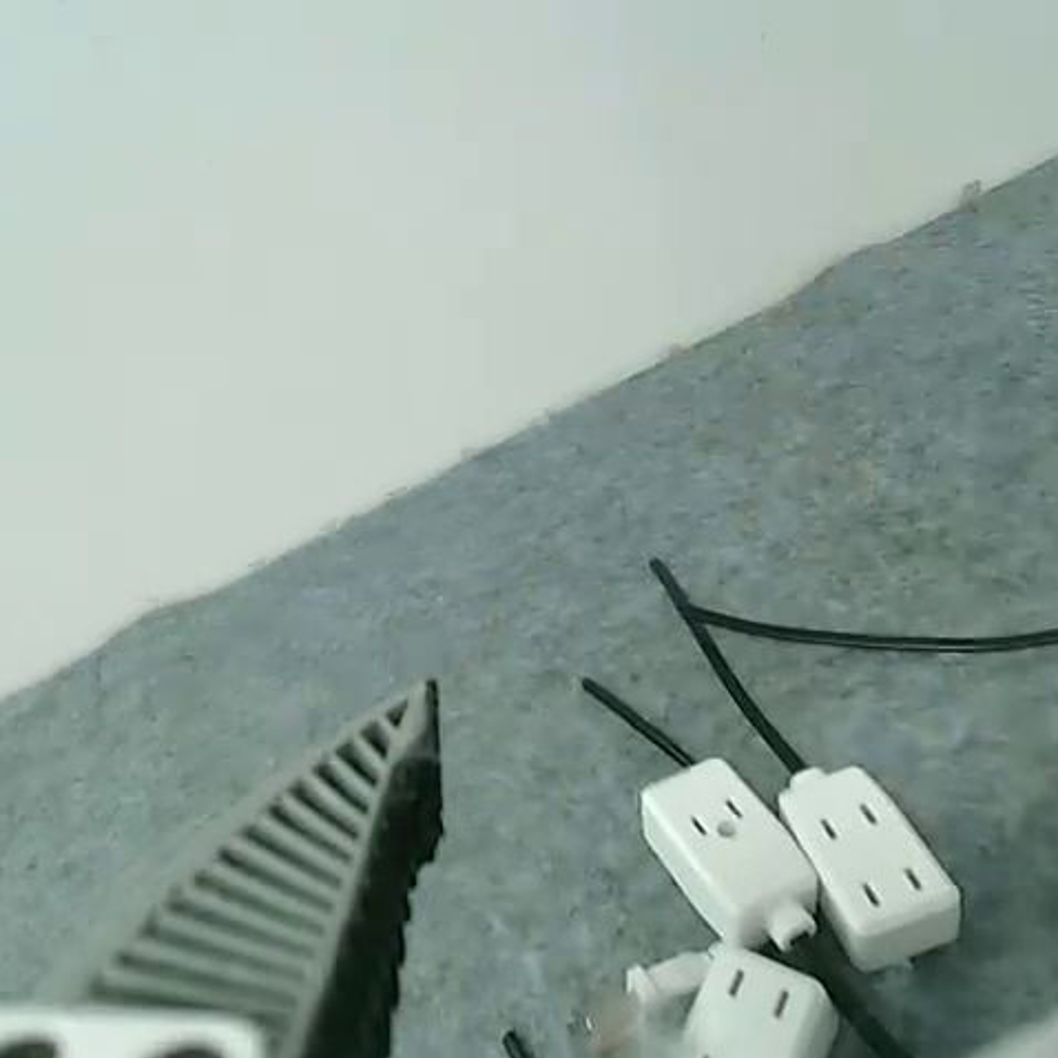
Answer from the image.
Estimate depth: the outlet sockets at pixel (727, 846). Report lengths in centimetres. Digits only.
27.3
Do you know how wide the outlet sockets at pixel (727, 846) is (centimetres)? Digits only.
4.7
